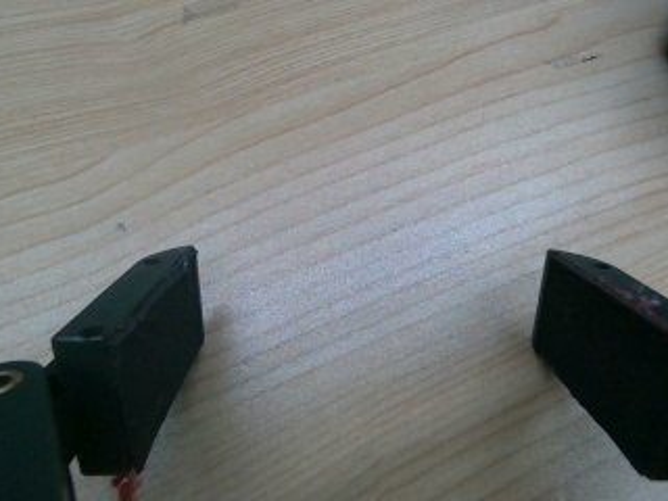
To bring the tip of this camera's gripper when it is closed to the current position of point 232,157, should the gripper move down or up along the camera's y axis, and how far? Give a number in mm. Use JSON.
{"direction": "up", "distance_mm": 34}

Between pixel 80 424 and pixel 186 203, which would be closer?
pixel 80 424

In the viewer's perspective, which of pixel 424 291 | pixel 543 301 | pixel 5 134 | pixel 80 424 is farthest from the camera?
pixel 5 134

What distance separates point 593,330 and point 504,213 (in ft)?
0.172

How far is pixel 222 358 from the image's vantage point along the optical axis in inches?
4.07

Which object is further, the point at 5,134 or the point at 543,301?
the point at 5,134

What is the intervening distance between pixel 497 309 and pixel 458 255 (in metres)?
0.017

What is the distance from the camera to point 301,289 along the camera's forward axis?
0.367 feet

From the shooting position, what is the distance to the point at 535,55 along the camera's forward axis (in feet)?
0.503

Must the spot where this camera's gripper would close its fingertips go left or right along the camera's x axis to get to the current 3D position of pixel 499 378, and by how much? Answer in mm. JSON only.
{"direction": "right", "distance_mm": 30}

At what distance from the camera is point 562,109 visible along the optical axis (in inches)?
5.58

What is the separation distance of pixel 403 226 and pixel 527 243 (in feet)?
0.106

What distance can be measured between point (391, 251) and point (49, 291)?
86mm

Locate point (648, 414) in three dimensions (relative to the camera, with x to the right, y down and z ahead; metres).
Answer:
(0.045, 0.024, 0.066)

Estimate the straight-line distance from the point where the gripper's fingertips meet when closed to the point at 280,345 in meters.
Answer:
0.026

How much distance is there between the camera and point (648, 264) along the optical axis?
0.383 feet

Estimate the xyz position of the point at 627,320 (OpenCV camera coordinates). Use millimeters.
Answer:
(44, 11, 69)

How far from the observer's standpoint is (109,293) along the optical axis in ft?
0.232

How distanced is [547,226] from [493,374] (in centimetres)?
4.5

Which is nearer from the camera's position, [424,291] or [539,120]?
[424,291]

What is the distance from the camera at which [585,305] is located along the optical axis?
77mm

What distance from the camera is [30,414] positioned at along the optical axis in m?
0.052

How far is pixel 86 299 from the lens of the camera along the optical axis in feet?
0.358

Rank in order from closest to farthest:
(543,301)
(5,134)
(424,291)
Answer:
1. (543,301)
2. (424,291)
3. (5,134)

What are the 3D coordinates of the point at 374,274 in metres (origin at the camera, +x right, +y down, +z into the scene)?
(0.010, 0.006, 0.114)

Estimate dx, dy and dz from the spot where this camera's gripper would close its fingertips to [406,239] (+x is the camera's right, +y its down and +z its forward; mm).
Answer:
(11, -11, 5)

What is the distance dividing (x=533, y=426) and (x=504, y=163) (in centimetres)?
7.2
